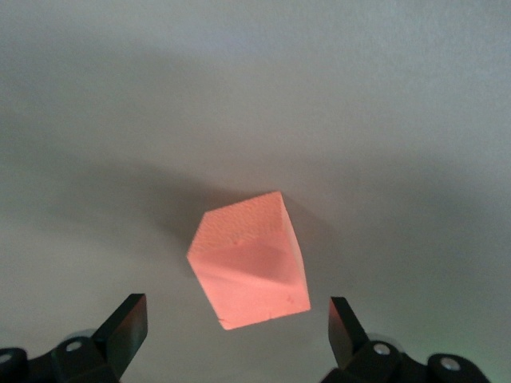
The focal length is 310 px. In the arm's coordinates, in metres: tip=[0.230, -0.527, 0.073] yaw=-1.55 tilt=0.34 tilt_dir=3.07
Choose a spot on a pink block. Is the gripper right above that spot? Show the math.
Pink block: pixel (245, 259)
Going straight down, the gripper lands at: (242, 280)
Offset right in the picture ≈ 0.002 m
Offset up in the picture ≈ 0.015 m
Picture right, in the arm's axes = (cos(yaw), sin(yaw)) = (cos(-1.55), sin(-1.55)) = (0.021, -1.000)
Picture up, in the arm's axes = (-sin(yaw), cos(yaw)) = (1.000, 0.021)
Move = offset right × picture right + offset up × picture up = 0.002 × (0.021, -1.000) + 0.015 × (1.000, 0.021) = (0.015, -0.002) m
Target = tip + move = (0.230, -0.527) + (0.015, -0.002) = (0.245, -0.529) m
Length of the move = √(0.015² + (-0.002)²) = 0.015 m
Lined up (within 0.02 m)? 0.015 < 0.02, so yes
